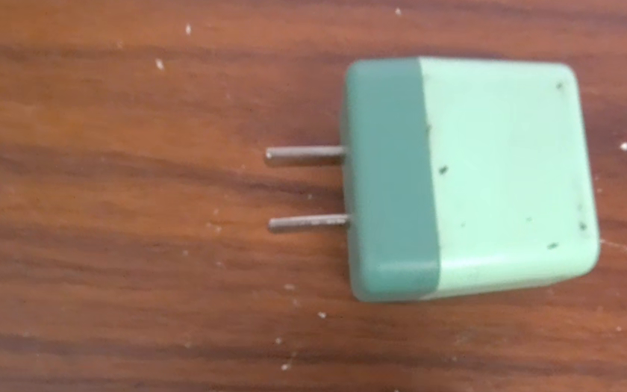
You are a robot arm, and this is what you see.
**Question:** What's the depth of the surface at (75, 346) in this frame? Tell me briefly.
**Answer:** The camera is 0.109 metres from the surface at (75, 346).

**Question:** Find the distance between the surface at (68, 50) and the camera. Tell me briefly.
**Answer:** About 0.126 metres.

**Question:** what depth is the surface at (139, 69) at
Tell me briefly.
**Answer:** It's about 0.125 metres away.

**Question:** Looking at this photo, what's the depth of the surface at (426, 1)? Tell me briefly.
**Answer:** Somewhere near 0.128 metres.

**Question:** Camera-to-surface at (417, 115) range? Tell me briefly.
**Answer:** Looks like 0.091 metres.

